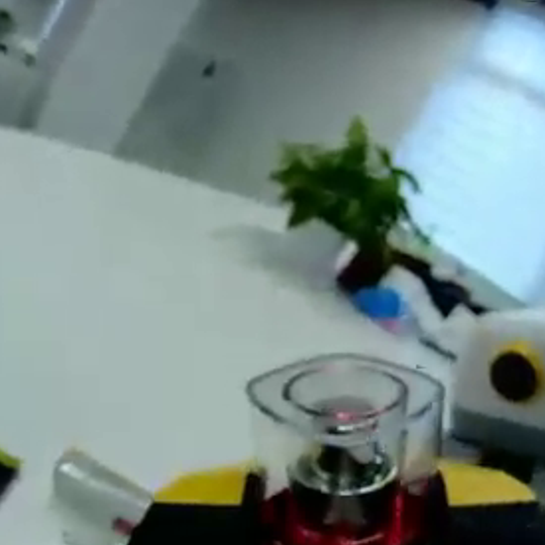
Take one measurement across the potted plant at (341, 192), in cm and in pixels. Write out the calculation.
Actual size ≈ 35.1 cm
Endpoints: (299, 145), (393, 249)
Size in the image = sqrt((393 - 299)^2 + (249 - 145)^2) = 140 px
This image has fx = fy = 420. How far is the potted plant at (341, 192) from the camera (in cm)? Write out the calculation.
Distance from the camera = focal length * actual size / size in the image = 420 * 35.1 / 140 = 105.3 cm
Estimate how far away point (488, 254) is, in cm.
210.2
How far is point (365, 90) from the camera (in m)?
2.342
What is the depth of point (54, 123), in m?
2.021
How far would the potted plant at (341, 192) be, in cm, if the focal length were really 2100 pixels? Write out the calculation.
Distance from the camera = focal length * actual size / size in the image = 2100 * 35.1 / 140 = 526.5 cm
